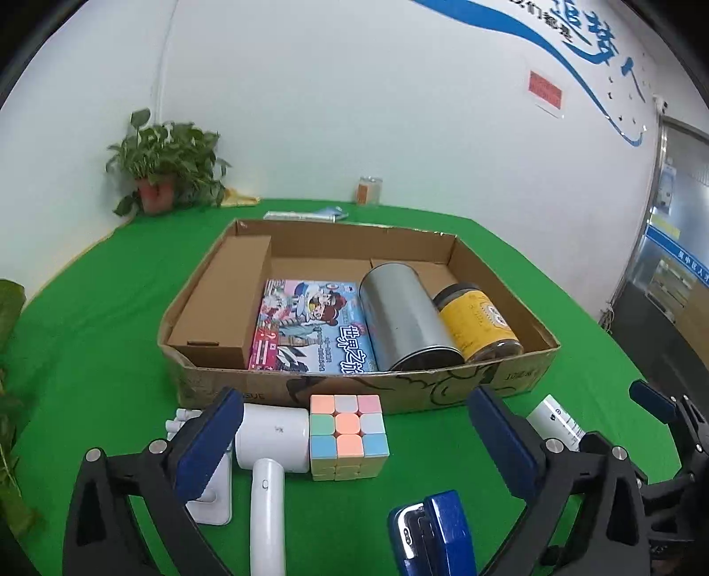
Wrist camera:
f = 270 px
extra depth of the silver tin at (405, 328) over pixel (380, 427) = 6.5cm.
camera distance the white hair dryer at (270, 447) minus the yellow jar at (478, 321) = -9.3cm.
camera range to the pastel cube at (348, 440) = 18.1cm.
